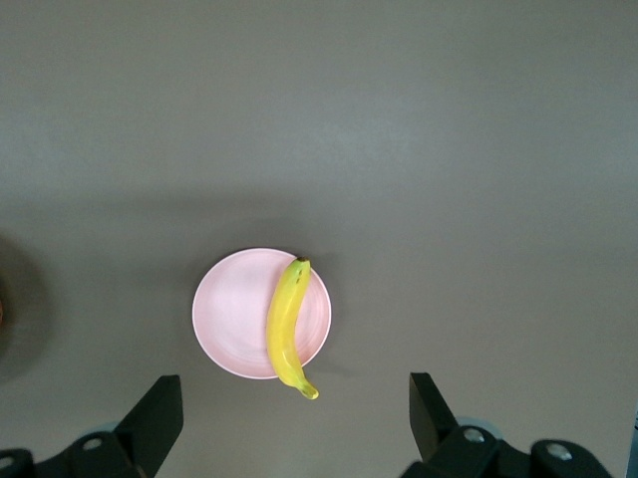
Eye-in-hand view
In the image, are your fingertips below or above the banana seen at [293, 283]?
Below
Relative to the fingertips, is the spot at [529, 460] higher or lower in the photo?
Lower
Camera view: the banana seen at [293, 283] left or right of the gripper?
Left
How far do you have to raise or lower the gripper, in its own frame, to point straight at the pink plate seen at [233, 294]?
Down: 2.5 in
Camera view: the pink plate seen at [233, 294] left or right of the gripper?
Left
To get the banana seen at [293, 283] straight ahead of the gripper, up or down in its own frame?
Down
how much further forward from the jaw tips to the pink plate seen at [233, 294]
15.4 in
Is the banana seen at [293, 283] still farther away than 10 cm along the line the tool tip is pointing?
Yes
